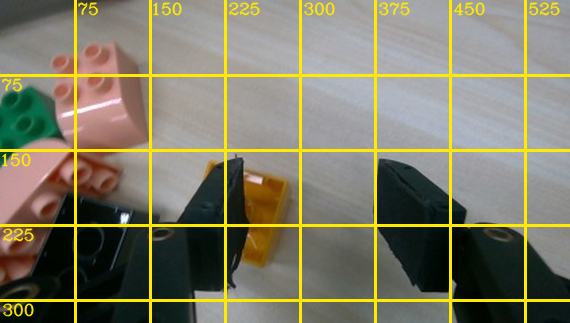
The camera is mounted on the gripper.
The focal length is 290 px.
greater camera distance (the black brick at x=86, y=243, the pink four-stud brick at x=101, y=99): the pink four-stud brick
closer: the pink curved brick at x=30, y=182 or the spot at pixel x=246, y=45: the pink curved brick at x=30, y=182
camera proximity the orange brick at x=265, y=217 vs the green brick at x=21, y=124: the orange brick
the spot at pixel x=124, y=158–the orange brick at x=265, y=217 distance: 8.4 cm
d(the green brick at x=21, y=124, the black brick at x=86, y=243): 6.6 cm
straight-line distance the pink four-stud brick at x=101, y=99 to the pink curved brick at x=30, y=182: 4.4 cm
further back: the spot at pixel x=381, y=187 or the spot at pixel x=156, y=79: the spot at pixel x=156, y=79
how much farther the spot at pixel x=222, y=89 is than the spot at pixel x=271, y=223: 4.7 cm
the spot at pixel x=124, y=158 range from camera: 14.3 cm
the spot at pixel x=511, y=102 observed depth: 12.9 cm
